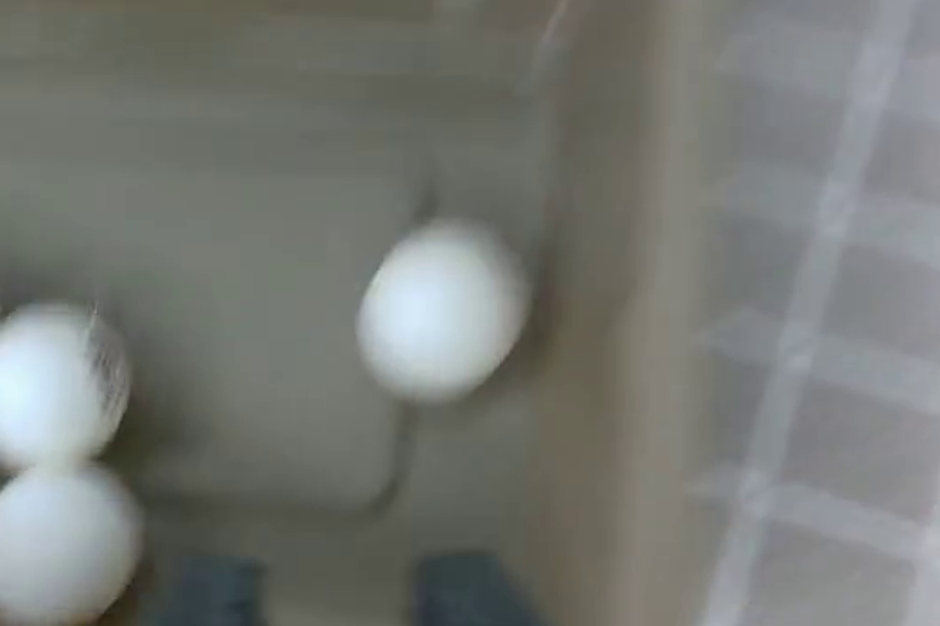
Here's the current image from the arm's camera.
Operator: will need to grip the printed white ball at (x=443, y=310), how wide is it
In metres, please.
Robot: 0.050 m
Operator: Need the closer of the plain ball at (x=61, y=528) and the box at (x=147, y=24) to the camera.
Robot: the plain ball
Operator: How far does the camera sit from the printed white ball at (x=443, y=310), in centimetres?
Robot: 42.6 cm
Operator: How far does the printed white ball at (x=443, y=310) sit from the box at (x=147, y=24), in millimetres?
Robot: 133 mm
